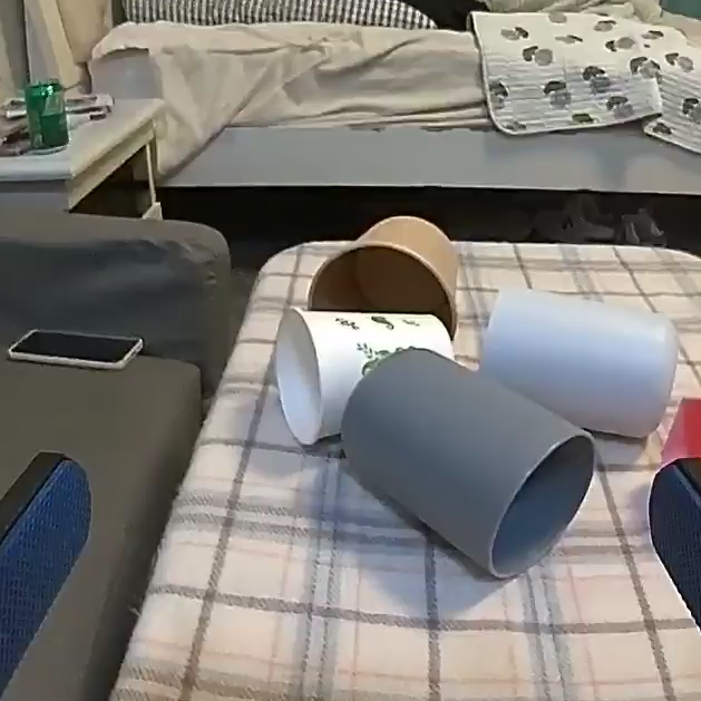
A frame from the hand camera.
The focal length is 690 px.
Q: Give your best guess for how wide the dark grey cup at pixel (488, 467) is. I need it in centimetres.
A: It's about 6.8 centimetres across.
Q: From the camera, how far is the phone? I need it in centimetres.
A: The depth is 78.8 centimetres.
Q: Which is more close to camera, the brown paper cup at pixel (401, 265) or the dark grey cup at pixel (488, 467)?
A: Pretty sure it's the dark grey cup.
